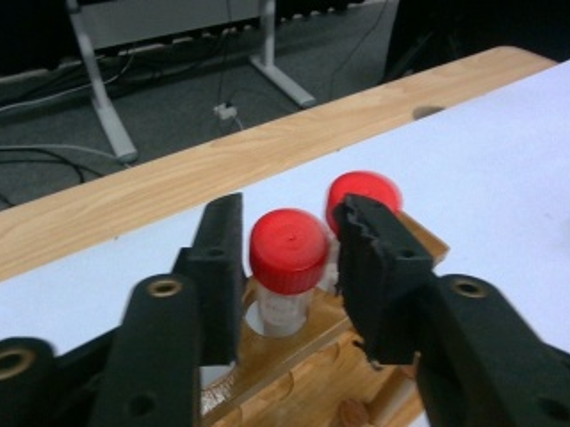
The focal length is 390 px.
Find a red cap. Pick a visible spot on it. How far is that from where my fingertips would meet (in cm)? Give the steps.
Where the fingertips would meet: pixel (289, 239), depth ≈ 11.4 cm
Red cap: pixel (289, 249), depth ≈ 8.4 cm
Forward = object depth - fingertip depth = 8.4 - 11.4 = -3.0 cm
Right of the fingertips ≈ -0.2 cm
Down from the fingertips ≈ 0.0 cm
Total distance = √(forward² + right² + down²) = √((-3.0)² + (-0.2)² + 0.0²) = 3.0 cm
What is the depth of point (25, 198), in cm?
121.5
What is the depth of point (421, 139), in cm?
35.8
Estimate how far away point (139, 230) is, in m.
0.28
